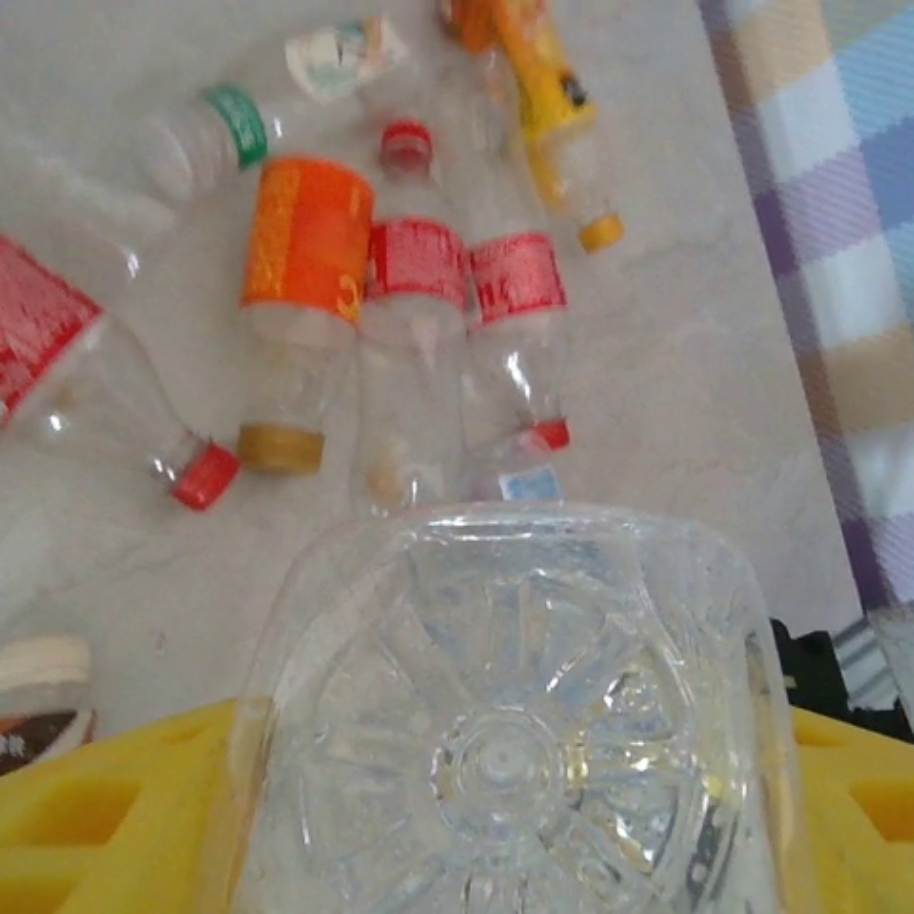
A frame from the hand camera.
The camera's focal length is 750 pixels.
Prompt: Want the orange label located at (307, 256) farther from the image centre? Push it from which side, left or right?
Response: right

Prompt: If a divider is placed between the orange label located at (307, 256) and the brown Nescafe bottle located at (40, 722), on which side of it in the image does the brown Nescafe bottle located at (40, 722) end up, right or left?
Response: left

